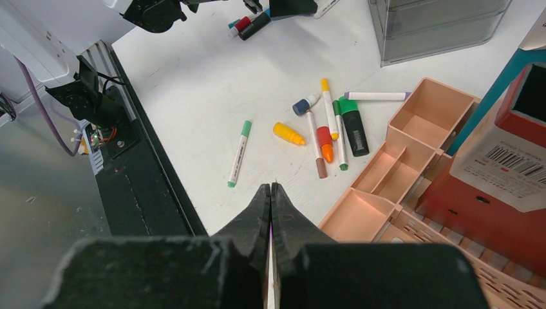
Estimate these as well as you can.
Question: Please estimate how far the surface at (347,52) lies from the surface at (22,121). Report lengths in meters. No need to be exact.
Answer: 0.81 meters

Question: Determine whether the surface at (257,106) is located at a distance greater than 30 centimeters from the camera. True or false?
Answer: True

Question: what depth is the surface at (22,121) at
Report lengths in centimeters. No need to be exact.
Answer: 71 centimeters

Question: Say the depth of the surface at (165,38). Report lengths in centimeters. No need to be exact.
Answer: 67 centimeters

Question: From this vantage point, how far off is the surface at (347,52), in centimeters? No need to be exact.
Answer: 50 centimeters

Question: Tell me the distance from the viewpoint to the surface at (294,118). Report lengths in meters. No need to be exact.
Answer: 0.48 meters

